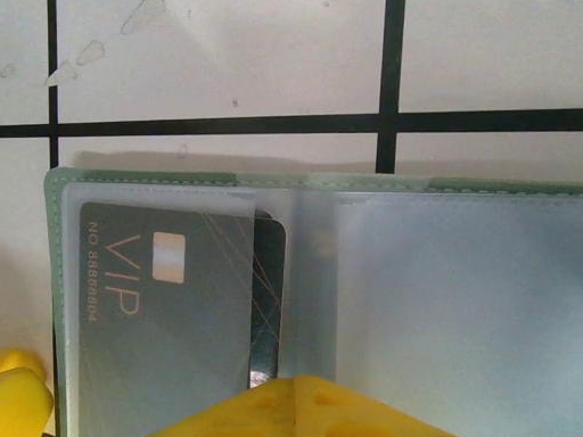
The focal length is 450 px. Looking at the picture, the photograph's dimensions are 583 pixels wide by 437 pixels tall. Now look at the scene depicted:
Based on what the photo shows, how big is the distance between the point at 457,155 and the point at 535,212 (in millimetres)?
19

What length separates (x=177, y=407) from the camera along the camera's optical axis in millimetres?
102

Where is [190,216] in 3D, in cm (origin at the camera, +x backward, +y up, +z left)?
(-9.7, 0.0, 2.2)

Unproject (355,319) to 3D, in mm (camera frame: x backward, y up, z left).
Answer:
(-87, -20, -13)

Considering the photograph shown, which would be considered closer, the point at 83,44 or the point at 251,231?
the point at 251,231

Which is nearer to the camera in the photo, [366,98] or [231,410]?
[231,410]

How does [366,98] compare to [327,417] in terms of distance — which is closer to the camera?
[327,417]

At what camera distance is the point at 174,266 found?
3.90 inches

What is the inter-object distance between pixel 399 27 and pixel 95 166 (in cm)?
8.8

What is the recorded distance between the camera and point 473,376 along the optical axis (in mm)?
80

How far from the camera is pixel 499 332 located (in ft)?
0.257

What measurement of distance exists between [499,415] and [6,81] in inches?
6.37

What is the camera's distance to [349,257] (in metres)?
0.087

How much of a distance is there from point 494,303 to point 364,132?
0.138ft

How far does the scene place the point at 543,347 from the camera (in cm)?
7.6

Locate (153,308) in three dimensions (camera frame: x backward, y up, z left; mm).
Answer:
(-102, -21, 32)

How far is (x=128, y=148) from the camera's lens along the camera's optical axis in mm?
122

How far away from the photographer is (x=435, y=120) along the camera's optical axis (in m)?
0.090

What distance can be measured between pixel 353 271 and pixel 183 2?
7.9 cm

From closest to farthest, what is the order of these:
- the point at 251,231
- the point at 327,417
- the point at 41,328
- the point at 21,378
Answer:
the point at 327,417 < the point at 251,231 < the point at 21,378 < the point at 41,328

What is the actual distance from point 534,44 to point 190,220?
0.074 m

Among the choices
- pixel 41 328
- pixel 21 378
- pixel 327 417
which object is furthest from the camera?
pixel 41 328

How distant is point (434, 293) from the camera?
0.268 feet
